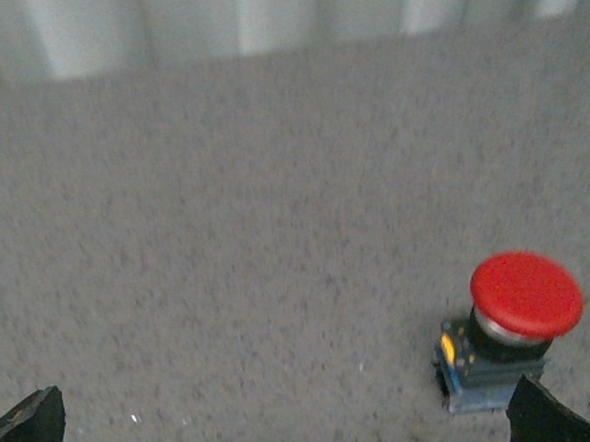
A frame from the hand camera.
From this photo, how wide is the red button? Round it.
Around 4 cm.

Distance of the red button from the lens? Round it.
Around 19 cm.

